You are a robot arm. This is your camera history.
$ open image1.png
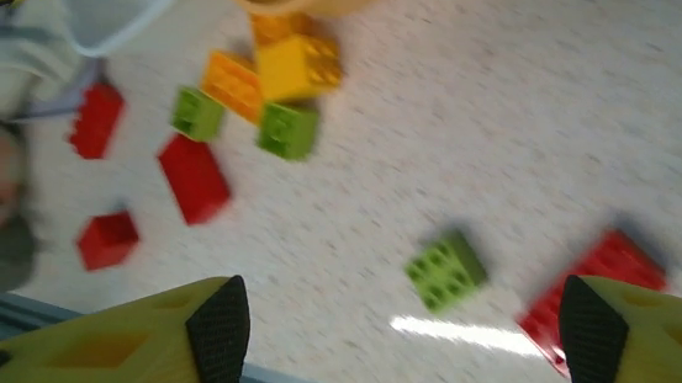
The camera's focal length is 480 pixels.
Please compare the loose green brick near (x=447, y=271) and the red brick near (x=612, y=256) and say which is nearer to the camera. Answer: red brick
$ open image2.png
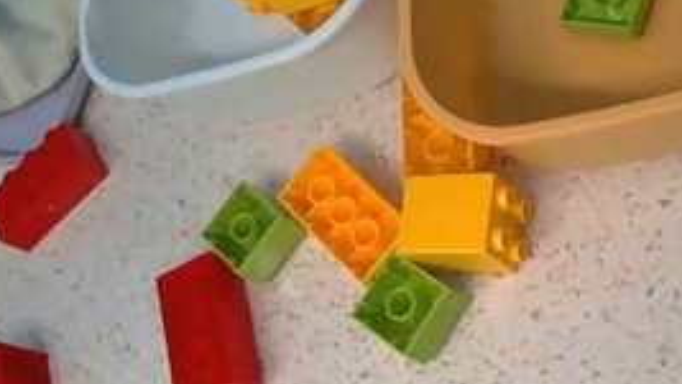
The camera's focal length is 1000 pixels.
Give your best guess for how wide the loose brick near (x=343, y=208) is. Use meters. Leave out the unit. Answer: 0.032
